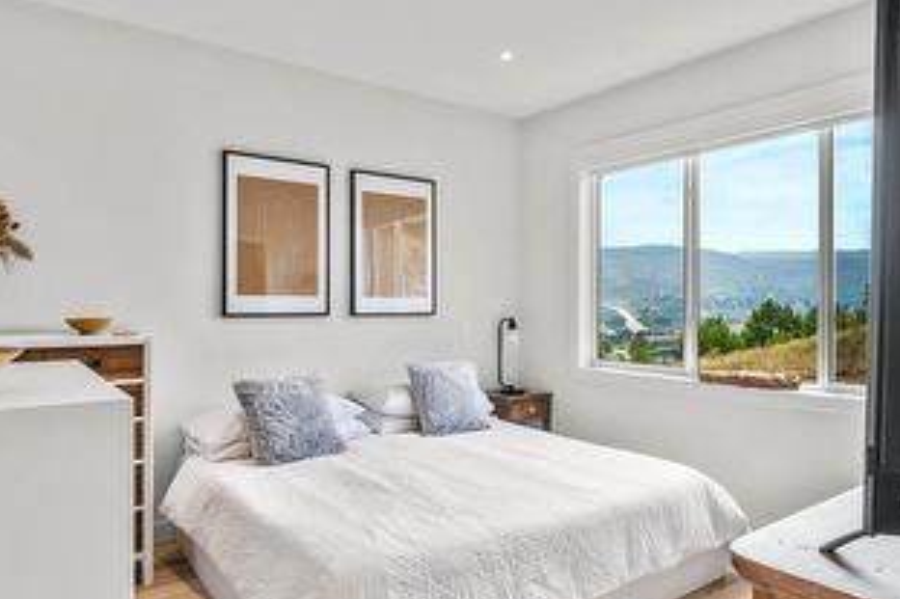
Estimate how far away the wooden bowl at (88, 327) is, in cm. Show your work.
Edges: (65, 322), (111, 322)
True span ≈ 20.7 cm
Apparent span = 111 - 65 = 46 px
Focal length ≈ 620 px
Depth = focal length × true span / apparent span = 620 × 20.7 / 46 = 279.0 cm
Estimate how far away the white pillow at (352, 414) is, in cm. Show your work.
Edges: (334, 393), (349, 442)
True span ≈ 27.2 cm
Apparent span = √((349 - 334)² + (442 - 393)²) = 51 px
Depth = focal length × true span / apparent span = 620 × 27.2 / 51 = 330.7 cm
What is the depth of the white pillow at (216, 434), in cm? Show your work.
Edges: (182, 434), (248, 434)
True span ≈ 31.4 cm
Apparent span = 248 - 182 = 66 px
Depth = focal length × true span / apparent span = 620 × 31.4 / 66 = 295.0 cm
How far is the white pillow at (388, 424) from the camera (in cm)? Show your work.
Edges: (365, 421), (418, 421)
True span ≈ 30.2 cm
Apparent span = 418 - 365 = 53 px
Depth = focal length × true span / apparent span = 620 × 30.2 / 53 = 353.3 cm
